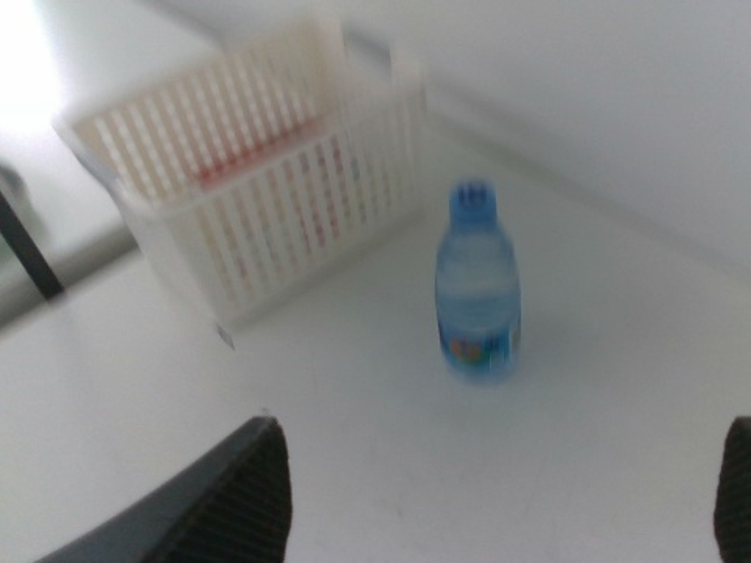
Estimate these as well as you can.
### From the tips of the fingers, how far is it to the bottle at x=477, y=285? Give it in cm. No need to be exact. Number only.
37

